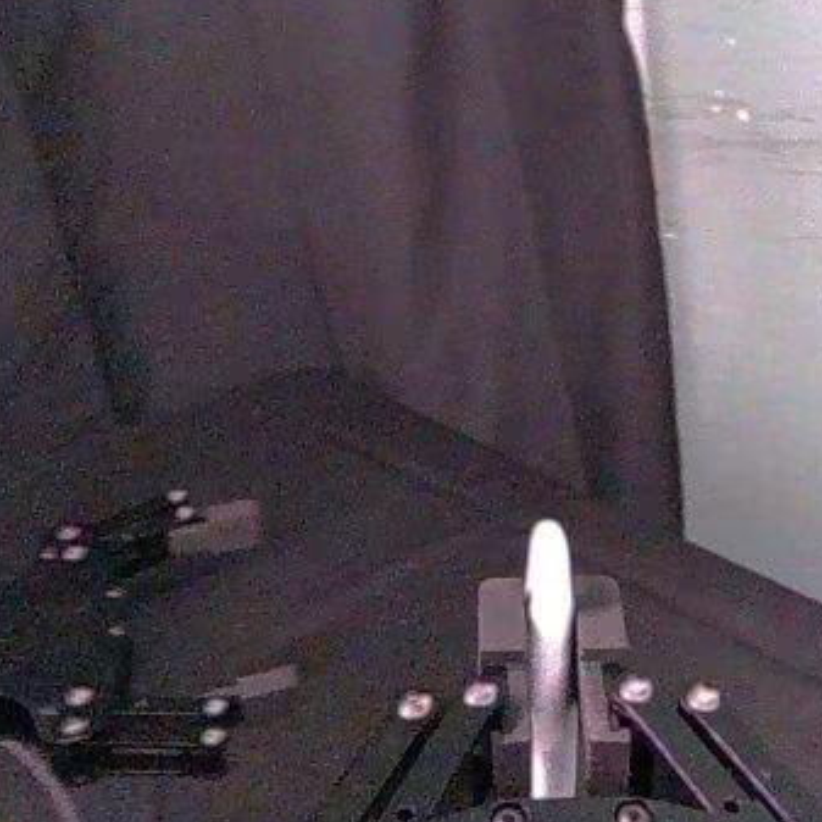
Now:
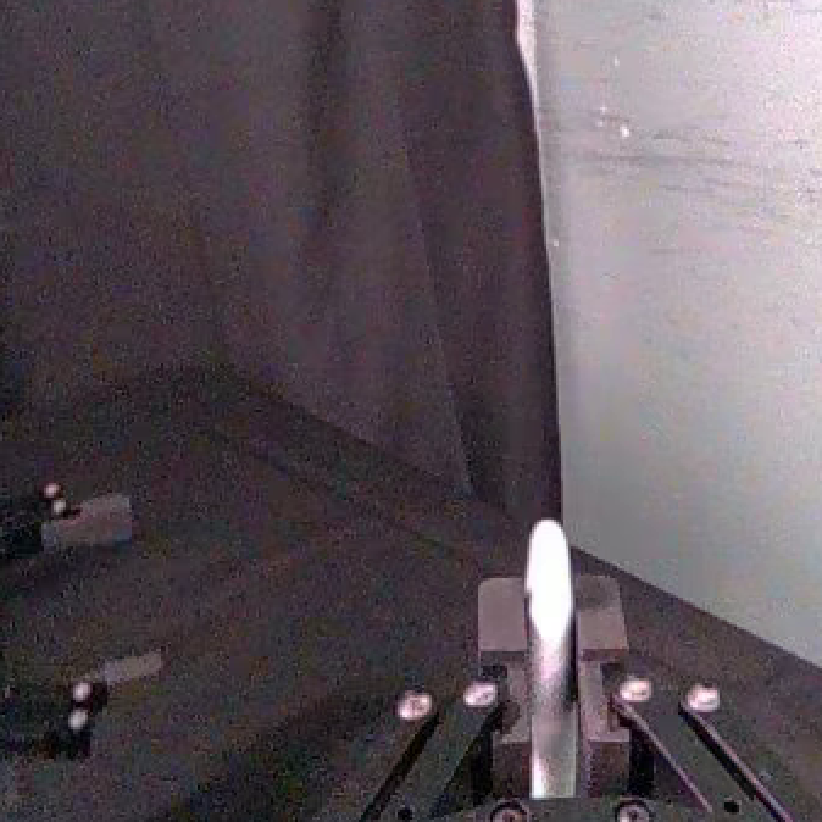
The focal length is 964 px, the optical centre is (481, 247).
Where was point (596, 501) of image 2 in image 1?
[722, 502]
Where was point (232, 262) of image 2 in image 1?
[342, 263]
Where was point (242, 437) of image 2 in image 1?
[359, 441]
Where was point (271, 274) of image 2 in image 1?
[381, 274]
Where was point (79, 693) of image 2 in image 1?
[213, 709]
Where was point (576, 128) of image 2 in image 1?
[690, 114]
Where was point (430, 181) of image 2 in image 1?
[538, 175]
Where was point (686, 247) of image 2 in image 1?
[812, 234]
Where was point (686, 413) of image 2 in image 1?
[816, 409]
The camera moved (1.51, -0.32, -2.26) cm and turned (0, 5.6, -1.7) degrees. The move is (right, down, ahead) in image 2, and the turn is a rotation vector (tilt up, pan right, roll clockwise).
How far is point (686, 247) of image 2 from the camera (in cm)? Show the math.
In image 1: (812, 234)
Lens distortion: small
Corrected for the turn = (812, 234) rotated by (0, -5.6, 1.7) degrees = (710, 243)
Disparity in x = 710 − 686 = 24 px
Pixels from centre = 710 − 481 = 229 px
Depth = (focal length × move right − pixels from centre × move ahead) ÷ disparity = (964 × 1.51 − 229 × (-2.26)) ÷ 24 = (1455.64 − (-517.54)) ÷ 24 = 1973.18 ÷ 24 = 82.2 cm
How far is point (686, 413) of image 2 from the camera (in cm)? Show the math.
In image 1: (816, 409)
Lens distortion: small
Corrected for the turn = (816, 409) rotated by (0, -5.6, 1.7) degrees = (709, 413)
Disparity in x = 709 − 686 = 23 px
Pixels from centre = 709 − 481 = 228 px
Depth = (focal length × move right − pixels from centre × move ahead) ÷ disparity = (964 × 1.51 − 228 × (-2.26)) ÷ 23 = (1455.64 − (-515.28)) ÷ 23 = 1970.92 ÷ 23 = 85.7 cm
